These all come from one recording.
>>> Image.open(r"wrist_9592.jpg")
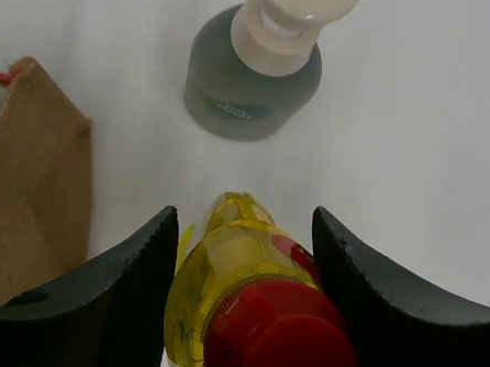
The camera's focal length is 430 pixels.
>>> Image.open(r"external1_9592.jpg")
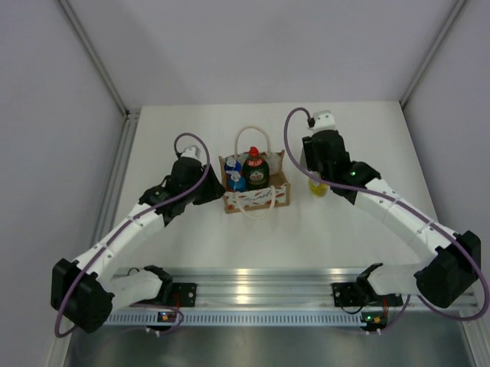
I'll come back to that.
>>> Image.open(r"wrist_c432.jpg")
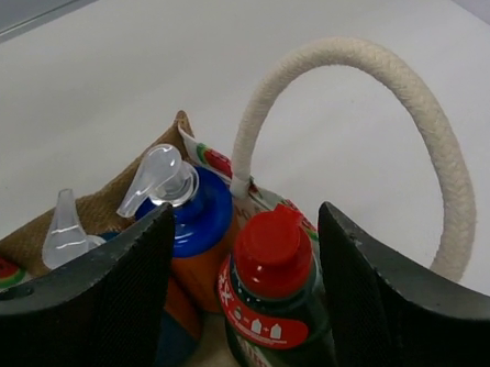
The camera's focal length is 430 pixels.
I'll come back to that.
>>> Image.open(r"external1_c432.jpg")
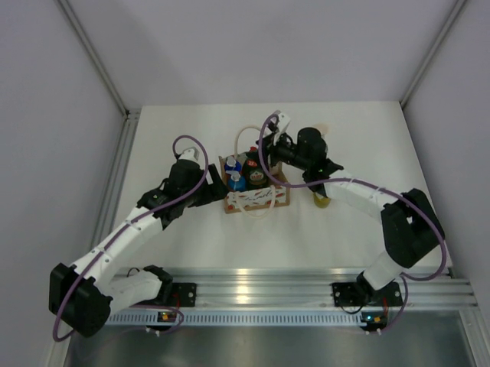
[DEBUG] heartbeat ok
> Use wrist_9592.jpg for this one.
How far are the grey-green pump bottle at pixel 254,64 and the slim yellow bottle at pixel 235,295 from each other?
16.9 cm
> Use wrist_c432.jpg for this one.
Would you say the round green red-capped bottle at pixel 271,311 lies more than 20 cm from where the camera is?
no
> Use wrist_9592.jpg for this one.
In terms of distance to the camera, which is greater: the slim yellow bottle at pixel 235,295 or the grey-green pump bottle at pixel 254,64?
the grey-green pump bottle
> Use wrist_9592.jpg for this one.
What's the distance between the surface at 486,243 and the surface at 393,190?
10.6 cm
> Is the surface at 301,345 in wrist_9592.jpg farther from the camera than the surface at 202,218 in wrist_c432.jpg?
no
